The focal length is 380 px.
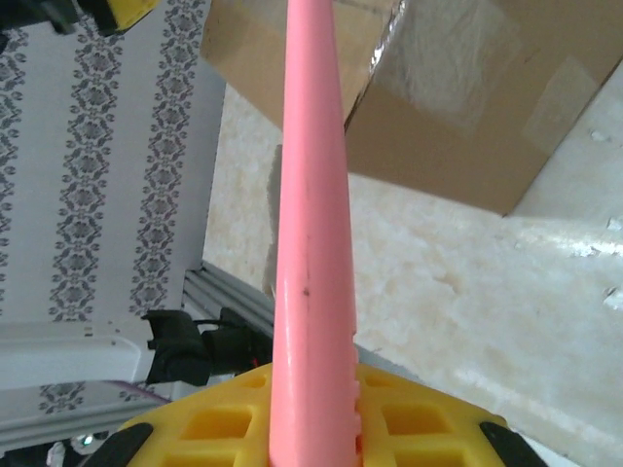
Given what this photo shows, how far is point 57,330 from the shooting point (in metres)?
0.401

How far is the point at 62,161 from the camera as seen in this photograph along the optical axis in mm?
656

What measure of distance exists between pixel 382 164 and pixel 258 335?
1.324 feet

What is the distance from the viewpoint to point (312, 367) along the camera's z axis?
0.056 m

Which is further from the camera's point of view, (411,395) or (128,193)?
(128,193)

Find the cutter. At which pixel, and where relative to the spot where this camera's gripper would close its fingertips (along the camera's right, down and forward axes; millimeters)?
(311, 233), offset (-1, -36, -31)

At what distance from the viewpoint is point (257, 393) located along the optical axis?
0.247 ft

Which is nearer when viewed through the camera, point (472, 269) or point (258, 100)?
point (258, 100)

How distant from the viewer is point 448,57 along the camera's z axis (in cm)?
16.3

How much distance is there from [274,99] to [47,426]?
78.2cm

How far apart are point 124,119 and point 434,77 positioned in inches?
26.96

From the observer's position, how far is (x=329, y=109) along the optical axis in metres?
0.071

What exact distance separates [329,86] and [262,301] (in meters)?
0.487

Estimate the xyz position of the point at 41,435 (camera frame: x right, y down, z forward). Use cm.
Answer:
(-48.5, 35.5, 68.0)

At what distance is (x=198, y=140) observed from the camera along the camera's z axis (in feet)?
2.577

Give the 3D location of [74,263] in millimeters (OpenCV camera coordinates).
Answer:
(-430, 46, 689)

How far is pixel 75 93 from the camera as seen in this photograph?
0.653 meters

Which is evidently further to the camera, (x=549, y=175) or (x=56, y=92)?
(x=56, y=92)
